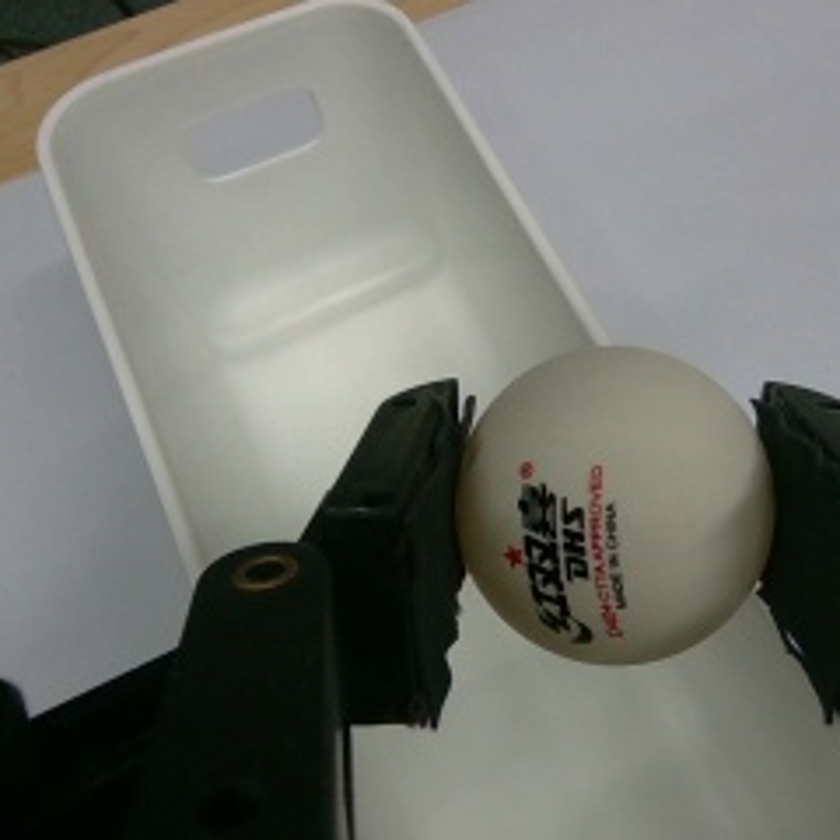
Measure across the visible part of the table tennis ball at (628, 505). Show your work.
Real span ≈ 3.7 cm
Opposite edges: (460, 505), (771, 505)
Span in pixels = 771 - 460 = 311 px
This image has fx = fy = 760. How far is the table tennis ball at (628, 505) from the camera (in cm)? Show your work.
Distance = focal length · real span / span in pixels = 760 · 3.7 / 311 = 9.0 cm
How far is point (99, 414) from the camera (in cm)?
26.2
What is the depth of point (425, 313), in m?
0.274
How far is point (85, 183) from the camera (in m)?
0.198
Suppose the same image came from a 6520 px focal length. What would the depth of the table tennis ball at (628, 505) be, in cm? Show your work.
Distance = focal length · real span / span in pixels = 6520 · 3.7 / 311 = 77.6 cm
